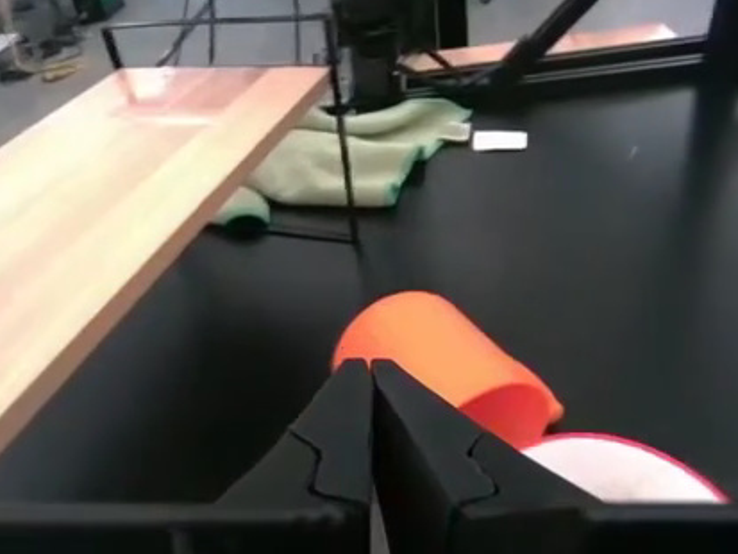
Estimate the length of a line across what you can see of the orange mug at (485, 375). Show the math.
Real size ~ 12.8 cm
Edges: (354, 318), (561, 408)
Apparent size = sqrt((561 - 354)**2 + (408 - 318)**2) = 226 px
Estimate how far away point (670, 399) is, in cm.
32.4
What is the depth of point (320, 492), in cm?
5.9
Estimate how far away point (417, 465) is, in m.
0.072
